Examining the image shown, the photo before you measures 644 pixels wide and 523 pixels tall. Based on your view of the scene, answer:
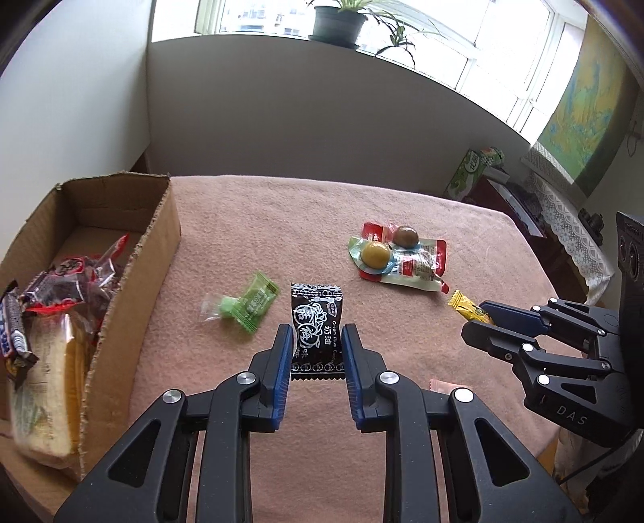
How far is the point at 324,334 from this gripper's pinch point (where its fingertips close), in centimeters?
1.9

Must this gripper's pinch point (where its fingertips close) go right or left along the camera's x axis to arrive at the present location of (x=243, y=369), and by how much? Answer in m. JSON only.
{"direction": "left", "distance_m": 0.050}

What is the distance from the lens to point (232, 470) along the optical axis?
0.131 feet

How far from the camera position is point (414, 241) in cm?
25.1

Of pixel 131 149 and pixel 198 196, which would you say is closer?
pixel 198 196

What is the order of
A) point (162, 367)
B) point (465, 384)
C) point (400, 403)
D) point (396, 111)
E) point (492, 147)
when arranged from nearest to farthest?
point (400, 403) → point (162, 367) → point (465, 384) → point (396, 111) → point (492, 147)

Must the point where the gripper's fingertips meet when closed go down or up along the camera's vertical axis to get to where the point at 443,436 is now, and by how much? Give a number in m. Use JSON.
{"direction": "down", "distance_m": 0.021}

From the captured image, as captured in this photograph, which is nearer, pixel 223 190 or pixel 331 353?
pixel 331 353

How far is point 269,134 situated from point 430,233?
55.7cm

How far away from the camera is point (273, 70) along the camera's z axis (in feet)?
1.587

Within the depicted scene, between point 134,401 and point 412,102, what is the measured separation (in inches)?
34.94

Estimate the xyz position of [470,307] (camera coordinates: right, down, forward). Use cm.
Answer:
(10.2, 2.7, 14.0)

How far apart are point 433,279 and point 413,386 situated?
7.42 inches

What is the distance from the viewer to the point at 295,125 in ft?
2.061

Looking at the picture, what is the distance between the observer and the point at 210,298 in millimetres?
180

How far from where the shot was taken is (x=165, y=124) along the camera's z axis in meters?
0.520

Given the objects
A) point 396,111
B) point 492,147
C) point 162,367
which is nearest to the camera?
point 162,367

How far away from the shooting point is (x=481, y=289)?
262 millimetres

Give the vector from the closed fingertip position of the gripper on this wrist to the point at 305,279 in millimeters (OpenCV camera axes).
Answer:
(-10, -24, 84)

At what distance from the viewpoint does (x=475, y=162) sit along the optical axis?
29.36 inches

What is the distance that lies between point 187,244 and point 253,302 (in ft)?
0.300

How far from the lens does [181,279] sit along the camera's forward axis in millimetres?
185

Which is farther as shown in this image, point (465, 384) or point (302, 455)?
point (465, 384)

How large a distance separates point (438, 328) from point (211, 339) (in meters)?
0.200

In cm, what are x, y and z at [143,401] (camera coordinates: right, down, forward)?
(-11.7, 9.0, 11.7)

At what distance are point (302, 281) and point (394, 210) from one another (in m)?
0.176

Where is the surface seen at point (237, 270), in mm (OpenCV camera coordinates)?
(-68, 3, 203)
